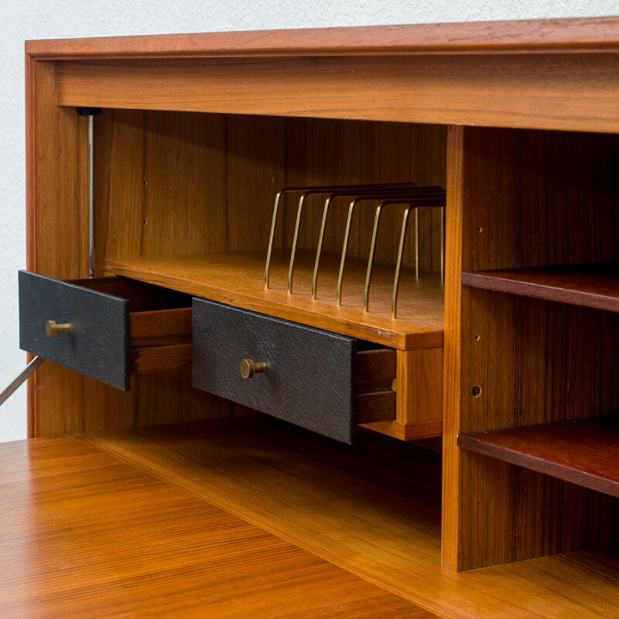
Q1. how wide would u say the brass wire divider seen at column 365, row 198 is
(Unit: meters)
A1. About 0.168 meters across.

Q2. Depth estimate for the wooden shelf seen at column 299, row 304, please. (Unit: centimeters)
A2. About 161.5 centimeters.

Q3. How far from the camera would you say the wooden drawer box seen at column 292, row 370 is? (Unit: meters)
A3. Estimated at 1.557 meters.

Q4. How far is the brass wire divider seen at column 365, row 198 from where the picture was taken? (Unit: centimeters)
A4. It's roughly 162.0 centimeters from the lens.

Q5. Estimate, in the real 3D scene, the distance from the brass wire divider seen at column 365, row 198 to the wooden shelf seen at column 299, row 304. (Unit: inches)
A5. Roughly 4.5 inches.

